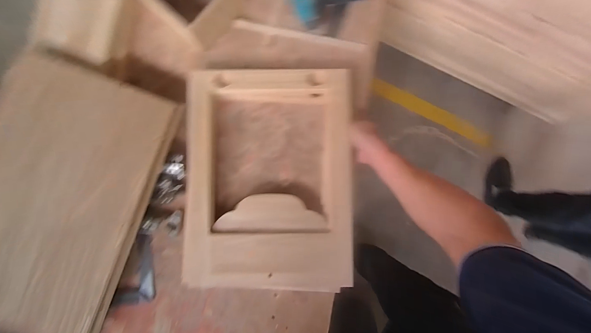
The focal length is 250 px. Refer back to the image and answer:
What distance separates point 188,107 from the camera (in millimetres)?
570

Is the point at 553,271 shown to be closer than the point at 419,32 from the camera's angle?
Yes

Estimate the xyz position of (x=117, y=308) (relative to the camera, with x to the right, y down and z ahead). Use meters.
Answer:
(-0.412, 0.329, 0.589)

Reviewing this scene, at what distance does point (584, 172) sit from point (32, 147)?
2.32m

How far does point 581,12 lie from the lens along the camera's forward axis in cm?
78.8

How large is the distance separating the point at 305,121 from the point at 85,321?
63.7 centimetres

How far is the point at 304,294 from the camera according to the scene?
0.58m

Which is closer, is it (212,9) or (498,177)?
(212,9)

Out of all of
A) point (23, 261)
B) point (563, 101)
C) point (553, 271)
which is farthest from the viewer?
point (563, 101)

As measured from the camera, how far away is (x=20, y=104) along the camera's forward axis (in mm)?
546

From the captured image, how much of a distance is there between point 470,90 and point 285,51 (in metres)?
1.24

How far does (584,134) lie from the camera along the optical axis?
1.40 m

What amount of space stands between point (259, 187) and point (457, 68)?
1.17 metres

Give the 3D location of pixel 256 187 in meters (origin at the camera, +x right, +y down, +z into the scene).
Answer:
(-0.093, 0.049, 0.609)

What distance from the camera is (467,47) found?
3.543ft

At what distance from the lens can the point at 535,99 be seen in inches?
47.75

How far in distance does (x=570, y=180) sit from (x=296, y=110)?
175.4 centimetres

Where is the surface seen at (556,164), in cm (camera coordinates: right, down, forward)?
(146.7, -1.3, 142.9)

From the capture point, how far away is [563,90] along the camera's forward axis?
3.665 ft

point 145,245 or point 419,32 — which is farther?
point 419,32

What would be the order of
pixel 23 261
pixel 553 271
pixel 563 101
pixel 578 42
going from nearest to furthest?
1. pixel 553 271
2. pixel 23 261
3. pixel 578 42
4. pixel 563 101

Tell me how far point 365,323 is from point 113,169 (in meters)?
0.80

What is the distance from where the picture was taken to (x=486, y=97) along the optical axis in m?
1.34
